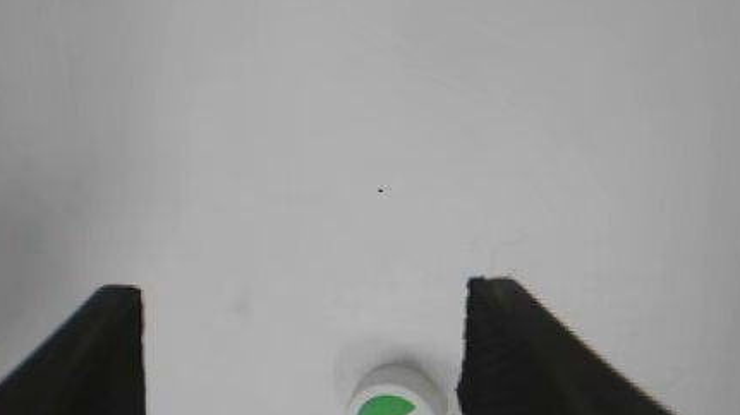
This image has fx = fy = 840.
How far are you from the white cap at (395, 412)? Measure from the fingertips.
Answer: Something like 0.150 m.
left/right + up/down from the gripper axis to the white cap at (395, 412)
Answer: Go 0.030 m right and 0.103 m down.
